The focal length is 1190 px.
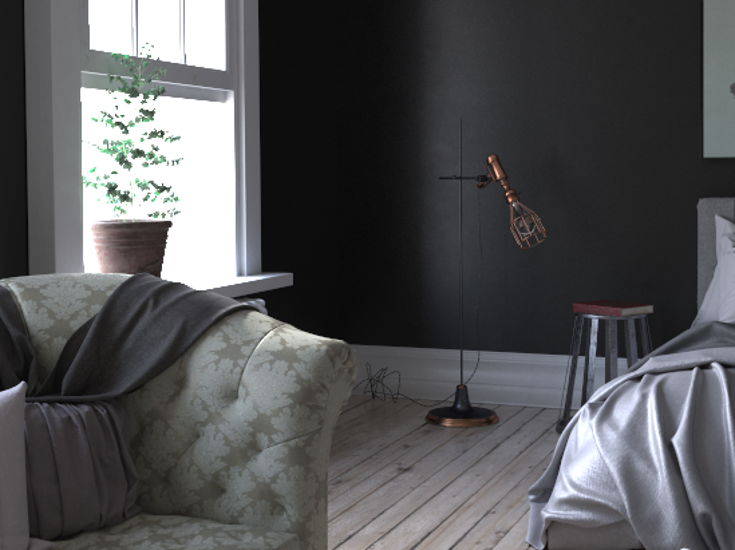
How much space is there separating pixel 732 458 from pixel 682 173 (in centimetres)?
309

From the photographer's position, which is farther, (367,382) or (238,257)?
(367,382)

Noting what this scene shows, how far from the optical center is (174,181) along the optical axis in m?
6.52

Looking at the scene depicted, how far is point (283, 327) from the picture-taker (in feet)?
12.2

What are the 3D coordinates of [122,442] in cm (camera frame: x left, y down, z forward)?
(72, 49, 352)

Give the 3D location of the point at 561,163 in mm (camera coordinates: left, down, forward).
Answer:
(-1190, -683, 7270)

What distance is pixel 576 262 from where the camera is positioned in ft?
23.9

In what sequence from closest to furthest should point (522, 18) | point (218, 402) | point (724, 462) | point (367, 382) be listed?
1. point (218, 402)
2. point (724, 462)
3. point (522, 18)
4. point (367, 382)

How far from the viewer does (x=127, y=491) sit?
11.5 ft

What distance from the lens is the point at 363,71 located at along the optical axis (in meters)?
7.70

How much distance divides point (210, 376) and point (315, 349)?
33cm

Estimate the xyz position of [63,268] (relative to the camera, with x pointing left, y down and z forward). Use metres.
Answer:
(1.25, -0.03, 4.87)

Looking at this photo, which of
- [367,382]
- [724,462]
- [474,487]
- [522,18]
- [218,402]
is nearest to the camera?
[218,402]

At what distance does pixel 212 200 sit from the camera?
21.1 feet

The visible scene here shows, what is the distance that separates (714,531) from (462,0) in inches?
166

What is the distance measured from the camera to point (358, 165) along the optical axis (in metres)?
7.77

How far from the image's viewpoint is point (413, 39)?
24.8ft

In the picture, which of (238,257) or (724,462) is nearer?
(724,462)

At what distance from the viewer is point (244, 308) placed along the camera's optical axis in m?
3.80

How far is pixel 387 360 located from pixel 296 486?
4314mm

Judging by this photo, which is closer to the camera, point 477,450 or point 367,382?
point 477,450

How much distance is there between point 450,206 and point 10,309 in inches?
169

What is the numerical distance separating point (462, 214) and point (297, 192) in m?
1.07
